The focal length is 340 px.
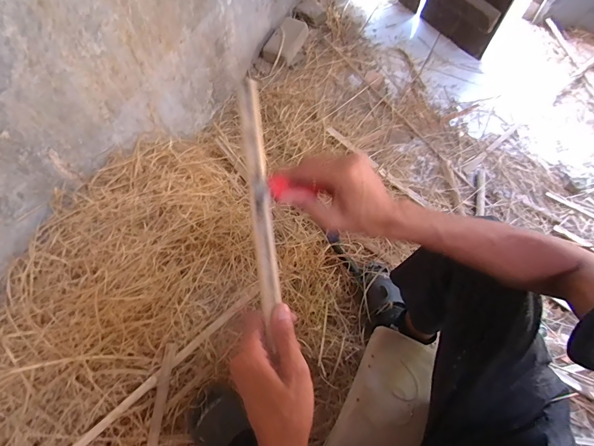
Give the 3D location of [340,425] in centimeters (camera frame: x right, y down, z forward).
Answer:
(7.9, 37.3, 62.5)

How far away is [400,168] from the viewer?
3.701ft

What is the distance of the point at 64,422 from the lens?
2.440 ft

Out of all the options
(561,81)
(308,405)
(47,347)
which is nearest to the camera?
(308,405)

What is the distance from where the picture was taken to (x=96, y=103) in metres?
0.80

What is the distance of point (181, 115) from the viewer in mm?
1049

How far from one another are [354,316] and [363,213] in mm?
598

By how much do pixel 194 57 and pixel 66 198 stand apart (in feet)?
1.78

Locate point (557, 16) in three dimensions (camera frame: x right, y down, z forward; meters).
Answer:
(1.022, -0.810, 1.330)

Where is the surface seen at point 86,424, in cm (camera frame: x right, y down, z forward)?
(-46.4, 44.4, 74.8)

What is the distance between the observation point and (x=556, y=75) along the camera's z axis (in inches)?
50.05

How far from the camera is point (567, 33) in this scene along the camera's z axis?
4.301 ft

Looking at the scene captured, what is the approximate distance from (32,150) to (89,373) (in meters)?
0.50

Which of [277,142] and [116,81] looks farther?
[277,142]

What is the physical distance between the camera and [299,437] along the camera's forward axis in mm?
304

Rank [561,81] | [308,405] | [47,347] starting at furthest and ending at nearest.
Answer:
[561,81], [47,347], [308,405]

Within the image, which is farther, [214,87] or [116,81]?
[214,87]

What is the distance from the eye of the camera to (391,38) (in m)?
1.38

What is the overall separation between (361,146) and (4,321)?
3.462ft

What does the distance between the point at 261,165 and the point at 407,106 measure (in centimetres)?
103.3

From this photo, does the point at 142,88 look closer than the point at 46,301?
No

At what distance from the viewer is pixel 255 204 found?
35.9 centimetres

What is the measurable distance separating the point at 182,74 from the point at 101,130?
0.28 m
